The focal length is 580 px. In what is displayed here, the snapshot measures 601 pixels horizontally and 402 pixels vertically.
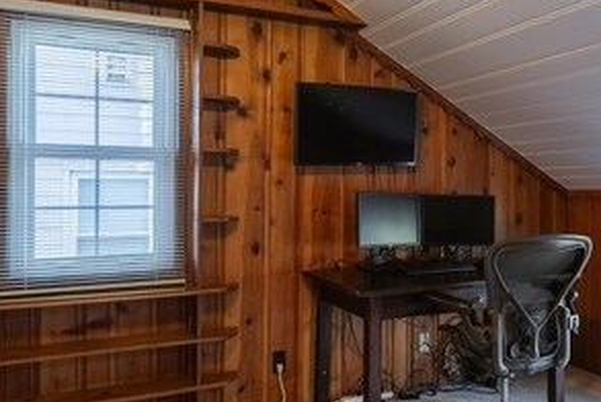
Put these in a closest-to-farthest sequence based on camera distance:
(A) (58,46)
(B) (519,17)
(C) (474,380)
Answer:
1. (B) (519,17)
2. (A) (58,46)
3. (C) (474,380)

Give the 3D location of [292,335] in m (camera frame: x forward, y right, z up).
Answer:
(3.18, -0.02, -0.73)

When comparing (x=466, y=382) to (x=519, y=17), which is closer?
(x=519, y=17)

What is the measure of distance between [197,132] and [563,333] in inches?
76.7

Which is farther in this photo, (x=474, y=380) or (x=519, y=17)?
(x=474, y=380)

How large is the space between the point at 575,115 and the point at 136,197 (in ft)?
7.26

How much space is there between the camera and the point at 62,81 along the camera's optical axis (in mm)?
2756

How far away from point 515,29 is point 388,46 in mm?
892

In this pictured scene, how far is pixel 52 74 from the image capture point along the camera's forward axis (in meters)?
2.74

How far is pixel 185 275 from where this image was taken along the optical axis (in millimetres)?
2893

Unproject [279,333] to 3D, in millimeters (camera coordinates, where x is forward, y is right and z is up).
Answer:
(3160, -88, -709)

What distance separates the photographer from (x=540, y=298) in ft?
8.06

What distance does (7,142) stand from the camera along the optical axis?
2664mm

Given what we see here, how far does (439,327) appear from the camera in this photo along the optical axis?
3.28 m

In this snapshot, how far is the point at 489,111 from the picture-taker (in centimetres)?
324

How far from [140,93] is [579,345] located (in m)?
3.18

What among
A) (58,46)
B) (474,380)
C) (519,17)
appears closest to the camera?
(519,17)

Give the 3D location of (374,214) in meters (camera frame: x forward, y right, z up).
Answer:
(3.11, 0.42, -0.07)

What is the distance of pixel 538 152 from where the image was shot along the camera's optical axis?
3.42m

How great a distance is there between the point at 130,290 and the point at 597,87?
2.32m

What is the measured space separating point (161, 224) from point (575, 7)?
208cm

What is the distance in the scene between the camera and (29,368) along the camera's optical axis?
282cm
